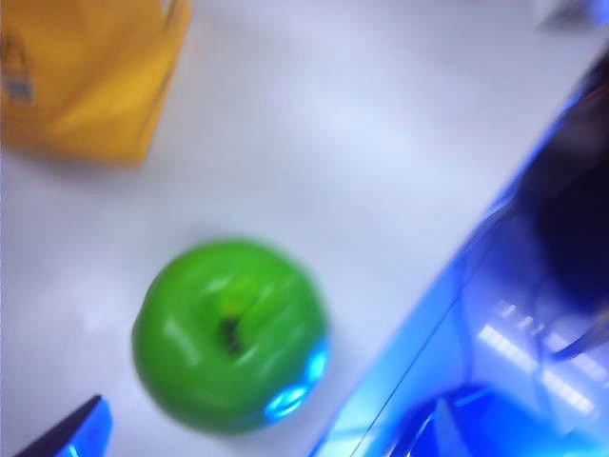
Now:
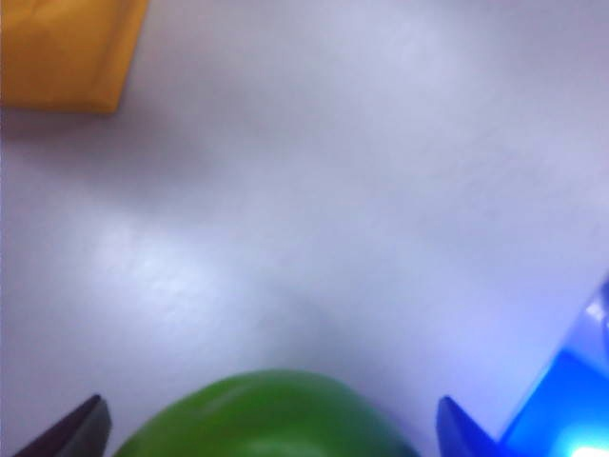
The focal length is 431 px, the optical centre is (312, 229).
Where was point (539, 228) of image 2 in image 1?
[401, 235]
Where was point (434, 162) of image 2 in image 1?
[340, 196]
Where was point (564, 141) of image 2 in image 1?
[418, 187]
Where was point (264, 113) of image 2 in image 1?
[237, 165]
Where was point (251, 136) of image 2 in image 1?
[229, 178]
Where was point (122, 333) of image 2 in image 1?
[142, 291]
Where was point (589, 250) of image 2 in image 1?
[430, 249]
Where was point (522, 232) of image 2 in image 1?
[391, 238]
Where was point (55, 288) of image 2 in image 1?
[100, 264]
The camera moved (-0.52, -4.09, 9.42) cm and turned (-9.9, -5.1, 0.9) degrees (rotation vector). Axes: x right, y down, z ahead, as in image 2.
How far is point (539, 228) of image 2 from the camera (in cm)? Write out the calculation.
Match in image 1: (401, 235)
Lens distortion: small
Corrected for the turn = (401, 235) rotated by (9.9, 5.1, -0.9) degrees = (443, 157)
Disparity in x = 443 - 539 = -96 px
Pixels from centre = 443 - 312 = 131 px
Depth = (focal length × move right - pixels from centre × move ahead) / disparity = (431 × (-0.52) - 131 × 9.42) / (-96) = (-224.12 - 1234.02) / (-96) = -1458.14 / (-96) = 15.2 cm
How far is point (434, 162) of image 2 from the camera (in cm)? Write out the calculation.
Match in image 1: (340, 196)
Lens distortion: small
Corrected for the turn = (340, 196) rotated by (9.9, 5.1, -0.9) degrees = (379, 118)
Disparity in x = 379 - 434 = -55 px
Pixels from centre = 379 - 312 = 67 px
Depth = (focal length × move right - pixels from centre × move ahead) / disparity = (431 × (-0.52) - 67 × 9.42) / (-55) = (-224.12 - 631.14) / (-55) = -855.26 / (-55) = 15.6 cm
